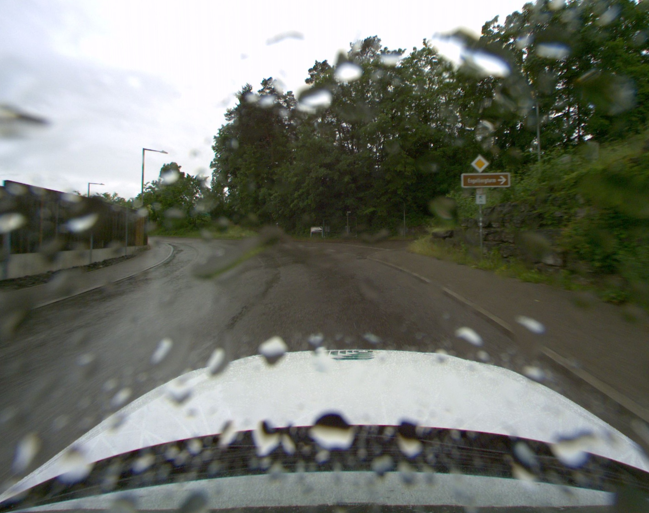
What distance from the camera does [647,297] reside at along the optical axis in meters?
4.84

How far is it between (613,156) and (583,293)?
3635mm

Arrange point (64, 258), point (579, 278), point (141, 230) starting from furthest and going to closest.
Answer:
1. point (141, 230)
2. point (64, 258)
3. point (579, 278)

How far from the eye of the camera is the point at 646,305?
4713 mm

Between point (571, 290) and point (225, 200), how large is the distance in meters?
55.8

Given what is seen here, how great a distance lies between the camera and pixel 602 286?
5737 mm

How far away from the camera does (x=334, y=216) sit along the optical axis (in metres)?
30.4

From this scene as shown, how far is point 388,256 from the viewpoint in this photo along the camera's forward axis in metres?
14.7

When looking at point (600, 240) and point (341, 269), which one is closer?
point (600, 240)

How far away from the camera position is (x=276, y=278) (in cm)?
994

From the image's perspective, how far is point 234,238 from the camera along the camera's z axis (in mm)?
37518

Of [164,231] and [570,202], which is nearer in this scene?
[570,202]

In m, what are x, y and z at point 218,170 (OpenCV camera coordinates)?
(-17.19, -13.96, 53.20)

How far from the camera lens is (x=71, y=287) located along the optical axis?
878cm

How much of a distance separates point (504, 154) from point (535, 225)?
17123mm

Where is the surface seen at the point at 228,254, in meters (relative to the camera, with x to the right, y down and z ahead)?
(-5.24, -0.15, 18.34)

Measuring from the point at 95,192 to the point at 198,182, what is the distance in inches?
1215

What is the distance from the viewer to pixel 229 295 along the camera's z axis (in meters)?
7.66

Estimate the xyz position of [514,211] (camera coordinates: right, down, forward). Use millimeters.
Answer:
(5863, -1360, 9675)

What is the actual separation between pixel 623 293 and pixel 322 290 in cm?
567

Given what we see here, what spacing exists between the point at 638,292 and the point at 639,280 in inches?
8.1

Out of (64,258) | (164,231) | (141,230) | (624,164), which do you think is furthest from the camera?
(164,231)

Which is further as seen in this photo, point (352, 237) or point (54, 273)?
point (352, 237)
